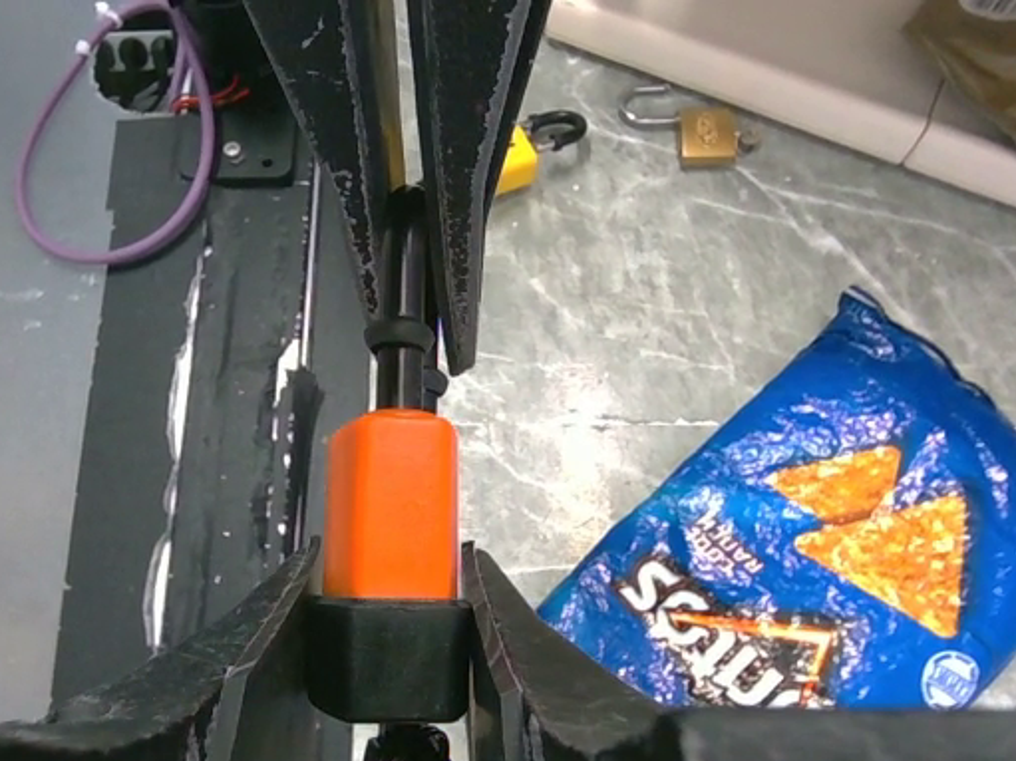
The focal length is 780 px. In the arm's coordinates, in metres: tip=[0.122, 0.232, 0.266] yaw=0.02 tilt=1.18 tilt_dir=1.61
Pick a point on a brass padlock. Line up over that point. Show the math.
Brass padlock: at (692, 136)
Going straight down, the gripper lands at: (390, 569)
Gap right in the image ≈ 0.155 m
Gap up in the image ≈ 0.306 m
Image right, in the arm's axes = (cos(yaw), sin(yaw)) = (cos(0.02), sin(0.02)) = (1.000, 0.020)
Image up, in the arm's axes = (-sin(yaw), cos(yaw)) = (-0.020, 1.000)
Move = gap right × image right + gap up × image up = 0.155 × (1.000, 0.020) + 0.306 × (-0.020, 1.000) = (0.149, 0.309) m
New position = tip + move = (0.122, 0.232) + (0.149, 0.309) = (0.271, 0.541) m
Length of the move = √(0.149² + 0.309²) = 0.343 m
Lined up before moving (within 0.02 m)? 0.343 ≥ 0.02, so no
